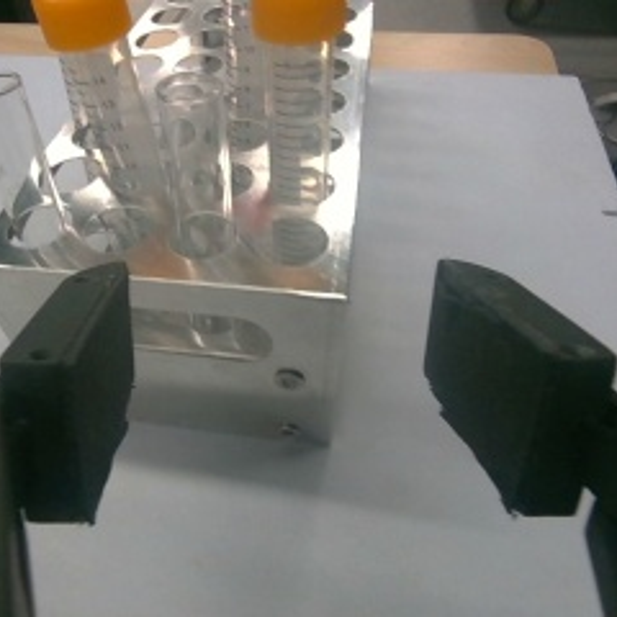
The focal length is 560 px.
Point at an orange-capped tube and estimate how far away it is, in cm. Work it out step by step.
Position in the image: (83, 26)
Opposite edges: (42, 25), (129, 25)
Apparent size = 129 - 42 = 87 px
True size ≈ 2.0 cm
Distance = focal length · true size / apparent size = 560 · 2.0 / 87 = 12.9 cm
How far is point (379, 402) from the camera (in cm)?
19.7
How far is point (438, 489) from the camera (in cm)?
17.5
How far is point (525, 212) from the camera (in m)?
0.259
